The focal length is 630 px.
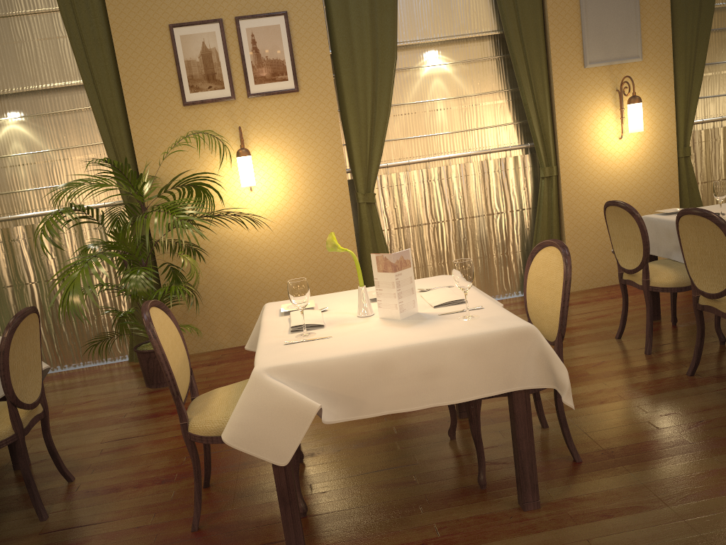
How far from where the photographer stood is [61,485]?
10.5 feet

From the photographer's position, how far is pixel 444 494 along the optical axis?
263 cm

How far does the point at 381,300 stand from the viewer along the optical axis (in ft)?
8.55

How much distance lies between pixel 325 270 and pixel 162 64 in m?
2.08

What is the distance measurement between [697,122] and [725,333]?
2487 mm

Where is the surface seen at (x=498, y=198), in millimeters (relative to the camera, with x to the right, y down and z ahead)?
(1203, -660, 5600)

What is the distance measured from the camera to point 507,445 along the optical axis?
117 inches

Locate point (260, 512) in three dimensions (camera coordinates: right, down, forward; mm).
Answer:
(-438, 1024, 2691)

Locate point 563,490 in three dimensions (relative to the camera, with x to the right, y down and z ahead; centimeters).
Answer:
(81, 88, 254)

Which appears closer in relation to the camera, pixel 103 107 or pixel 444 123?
pixel 103 107

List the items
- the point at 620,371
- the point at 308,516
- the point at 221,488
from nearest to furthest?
the point at 308,516
the point at 221,488
the point at 620,371

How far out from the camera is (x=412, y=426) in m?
3.33

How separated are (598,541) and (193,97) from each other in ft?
13.8

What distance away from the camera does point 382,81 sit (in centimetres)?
516

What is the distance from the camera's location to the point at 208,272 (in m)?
5.22

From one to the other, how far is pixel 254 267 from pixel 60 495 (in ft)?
8.24

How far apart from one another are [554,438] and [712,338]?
5.63 feet

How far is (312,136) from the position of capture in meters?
5.14

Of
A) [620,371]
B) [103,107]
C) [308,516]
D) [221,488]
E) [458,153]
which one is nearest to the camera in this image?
[308,516]

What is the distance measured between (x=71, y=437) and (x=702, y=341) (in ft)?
12.1

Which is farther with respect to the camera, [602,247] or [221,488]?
[602,247]

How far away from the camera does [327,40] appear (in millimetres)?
5033
